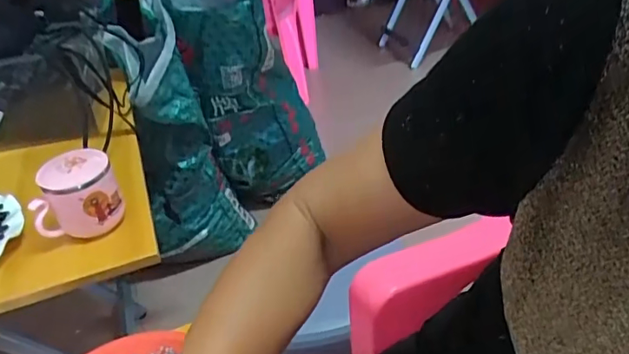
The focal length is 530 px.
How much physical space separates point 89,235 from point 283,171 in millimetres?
811

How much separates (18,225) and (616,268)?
0.628 m

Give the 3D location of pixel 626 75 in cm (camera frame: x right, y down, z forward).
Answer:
(13.5, -4.4, 22.9)

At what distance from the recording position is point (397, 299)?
531 mm

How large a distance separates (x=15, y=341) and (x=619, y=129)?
883 mm

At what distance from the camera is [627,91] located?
231mm

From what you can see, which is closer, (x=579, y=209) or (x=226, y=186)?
(x=579, y=209)

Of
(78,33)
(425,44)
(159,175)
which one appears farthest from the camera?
(425,44)

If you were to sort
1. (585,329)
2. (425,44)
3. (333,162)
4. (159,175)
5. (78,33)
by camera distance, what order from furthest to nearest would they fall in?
(425,44)
(159,175)
(78,33)
(333,162)
(585,329)

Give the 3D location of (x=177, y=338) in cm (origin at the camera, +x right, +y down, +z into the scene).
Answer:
(-12.2, 14.5, 47.5)

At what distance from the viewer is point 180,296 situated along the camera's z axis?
4.073 ft

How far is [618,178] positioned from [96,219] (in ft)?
1.786

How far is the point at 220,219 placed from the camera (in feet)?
4.216

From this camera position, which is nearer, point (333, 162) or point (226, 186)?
point (333, 162)

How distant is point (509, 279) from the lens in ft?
1.082

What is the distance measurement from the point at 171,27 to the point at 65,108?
262 millimetres

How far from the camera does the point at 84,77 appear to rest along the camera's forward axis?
76.9 centimetres

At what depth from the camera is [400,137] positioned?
318 mm

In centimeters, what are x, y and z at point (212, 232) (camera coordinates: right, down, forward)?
(-24.3, 13.3, 126.3)

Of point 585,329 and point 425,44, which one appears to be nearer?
point 585,329

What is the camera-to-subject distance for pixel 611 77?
9.14 inches

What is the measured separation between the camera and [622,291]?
0.878 feet

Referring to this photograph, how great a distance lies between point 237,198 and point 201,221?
0.525ft
